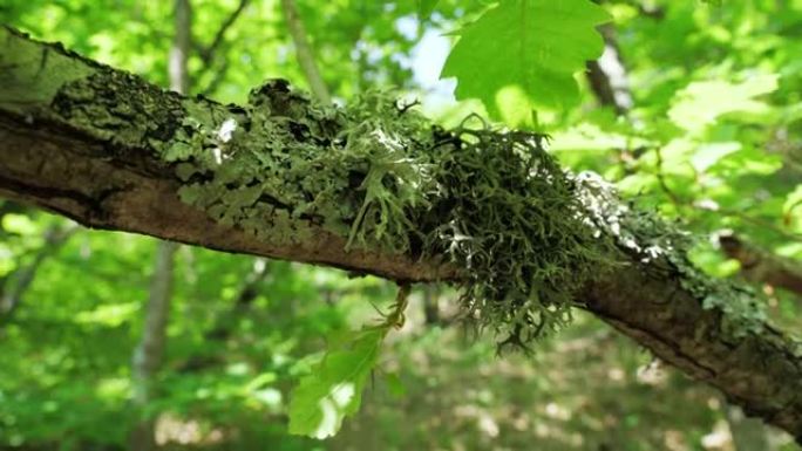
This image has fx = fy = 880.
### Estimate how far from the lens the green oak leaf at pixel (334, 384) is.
About 45.1 centimeters

